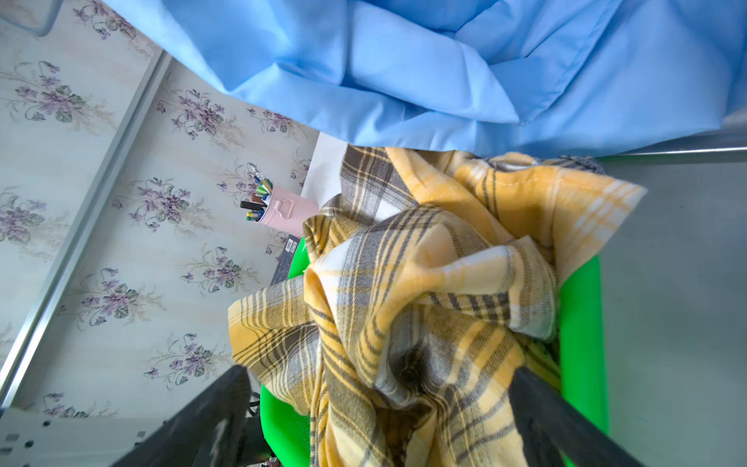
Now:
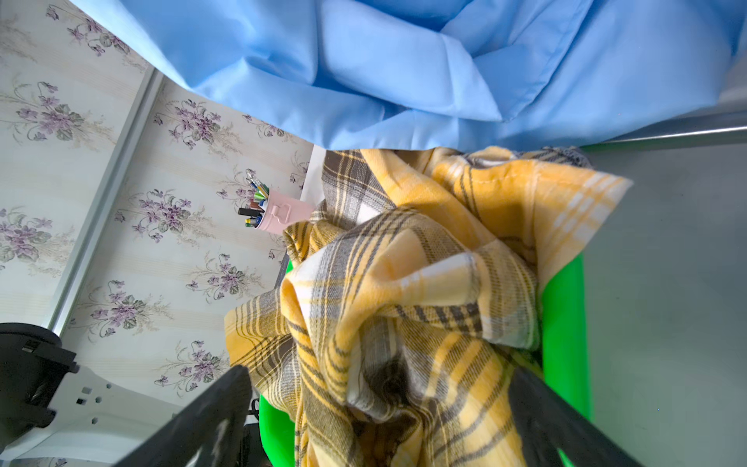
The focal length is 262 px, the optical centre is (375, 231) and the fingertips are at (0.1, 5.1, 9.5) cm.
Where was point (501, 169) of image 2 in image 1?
[525, 173]
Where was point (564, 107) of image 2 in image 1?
[578, 119]
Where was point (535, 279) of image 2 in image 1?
[555, 275]
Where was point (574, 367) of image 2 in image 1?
[590, 357]
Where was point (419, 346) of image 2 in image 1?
[444, 334]
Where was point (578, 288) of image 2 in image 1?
[595, 285]
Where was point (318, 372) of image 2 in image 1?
[343, 357]
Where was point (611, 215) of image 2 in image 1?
[627, 218]
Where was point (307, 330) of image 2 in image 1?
[333, 317]
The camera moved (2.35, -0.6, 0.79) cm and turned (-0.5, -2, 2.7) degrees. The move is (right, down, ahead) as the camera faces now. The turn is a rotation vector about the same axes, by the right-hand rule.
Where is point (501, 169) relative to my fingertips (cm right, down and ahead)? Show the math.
In image 1: (525, 173)
Lens distortion: small
Without the rotation = (525, 173) rotated by (0.5, 2, -2.7) degrees = (535, 162)
Disparity in x = 535 − 501 = 34 px
Pixels from centre = 535 − 375 = 160 px
Depth = (focal length × move right − pixels from centre × move ahead) / disparity = (262 × 2.35 − 160 × 0.79) / 34 = (615.7 − 126.4) / 34 = 489.3 / 34 = 14.4 cm
Right of the camera ≈ 6.9 cm
Down from the camera ≈ -3.2 cm
From the fingertips = (right, down, depth) − fingertips = (6.9, -3.2, 14.4) − (0.1, 5.1, 9.5) = (6.8, -8.3, 4.9) cm
Between the fingers? no
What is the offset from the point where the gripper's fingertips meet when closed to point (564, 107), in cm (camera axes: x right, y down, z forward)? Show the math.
In image 1: (578, 119)
Lens distortion: small
Without the rotation = (578, 119) rotated by (0.5, 2, -2.7) degrees = (588, 103)
Disparity in x = 588 − 564 = 24 px
Pixels from centre = 588 − 375 = 213 px
Depth = (focal length × move right − pixels from centre × move ahead) / disparity = (262 × 2.35 − 213 × 0.79) / 24 = (615.7 − 168.27) / 24 = 447.43 / 24 = 18.6 cm
Right of the camera ≈ 13.4 cm
Down from the camera ≈ -8.3 cm
From the fingertips = (right, down, depth) − fingertips = (13.4, -8.3, 18.6) − (0.1, 5.1, 9.5) = (13.3, -13.4, 9.1) cm
Between the fingers? no
